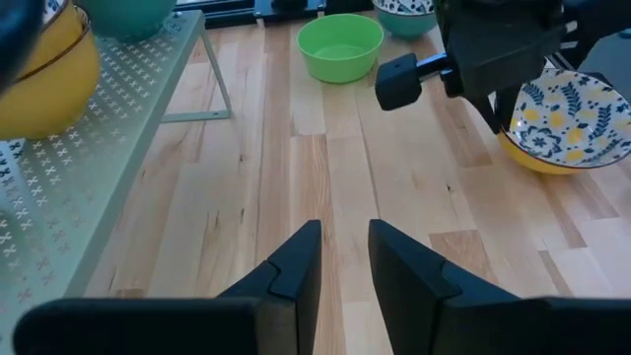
Comparing the teal-patterned bowl at (406, 16) with the yellow-blue floral bowl at (568, 136), which one lies farther from the fingertips of the gripper?
teal-patterned bowl
Across the image, toward the green bowl at (340, 38), which way does the teal floral bowl at (128, 20) need to go? Left or right?
right
Relative to where the green bowl at (340, 38) is in the frame, is the yellow-blue floral bowl at (568, 136) up or down?
down
